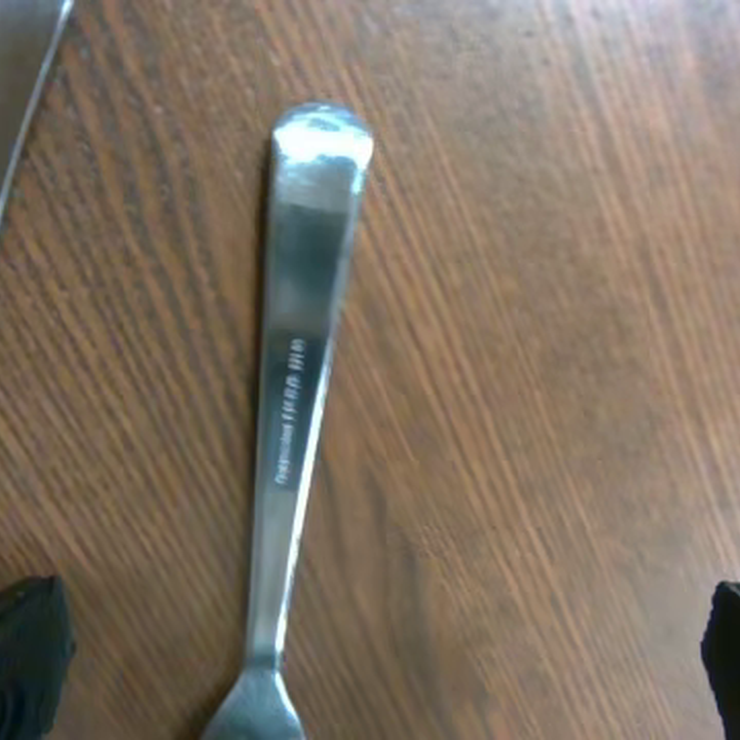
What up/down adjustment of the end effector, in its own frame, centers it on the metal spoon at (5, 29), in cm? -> Just 7.7 centimetres up.
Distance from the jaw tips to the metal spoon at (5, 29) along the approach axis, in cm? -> Around 6.6 centimetres to go.
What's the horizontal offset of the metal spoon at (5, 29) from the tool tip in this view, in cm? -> It comes to 7.0 centimetres to the left.
